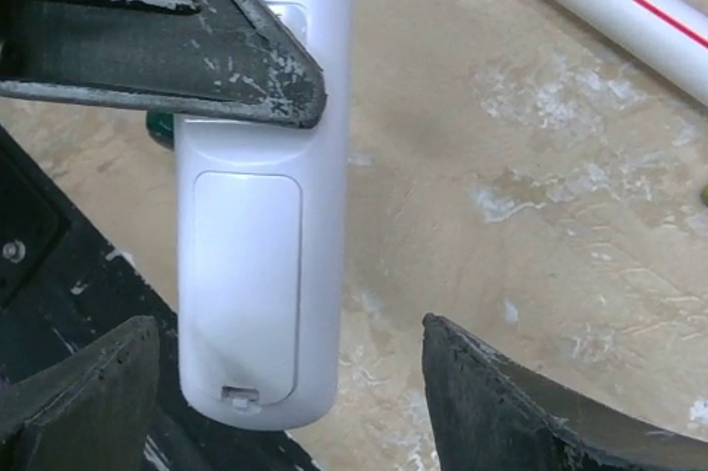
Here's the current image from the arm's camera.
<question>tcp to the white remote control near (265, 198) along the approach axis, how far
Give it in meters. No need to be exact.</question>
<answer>0.03 m more.</answer>
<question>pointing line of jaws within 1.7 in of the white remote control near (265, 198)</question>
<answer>yes</answer>
